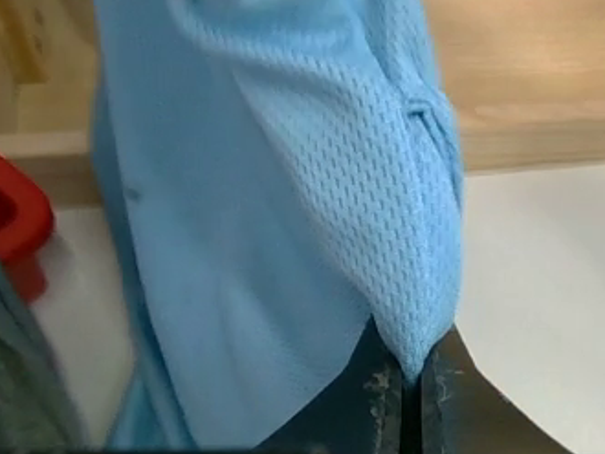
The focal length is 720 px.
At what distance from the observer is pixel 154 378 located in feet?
1.128

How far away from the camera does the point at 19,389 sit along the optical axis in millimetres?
329

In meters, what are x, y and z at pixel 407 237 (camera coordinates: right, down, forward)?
(0.017, 0.002, 0.115)

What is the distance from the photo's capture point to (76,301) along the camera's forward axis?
0.400 m

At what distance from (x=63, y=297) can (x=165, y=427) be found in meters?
0.107

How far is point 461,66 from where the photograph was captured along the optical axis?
51.0 cm

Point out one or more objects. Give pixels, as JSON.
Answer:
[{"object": "fabric", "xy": [252, 75]}]

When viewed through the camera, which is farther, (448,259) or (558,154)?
(558,154)

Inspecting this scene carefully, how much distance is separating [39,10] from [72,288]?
206mm

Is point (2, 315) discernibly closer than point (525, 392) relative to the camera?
Yes

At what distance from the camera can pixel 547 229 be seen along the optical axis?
450 mm

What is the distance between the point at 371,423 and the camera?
0.087 m

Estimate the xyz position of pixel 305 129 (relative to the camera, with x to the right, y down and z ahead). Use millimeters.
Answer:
(1, -17, 123)

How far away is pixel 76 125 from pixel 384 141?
1.253 ft

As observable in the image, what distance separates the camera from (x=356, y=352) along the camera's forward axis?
0.385 feet

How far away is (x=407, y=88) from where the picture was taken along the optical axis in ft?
0.395

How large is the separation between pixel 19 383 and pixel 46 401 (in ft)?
0.046
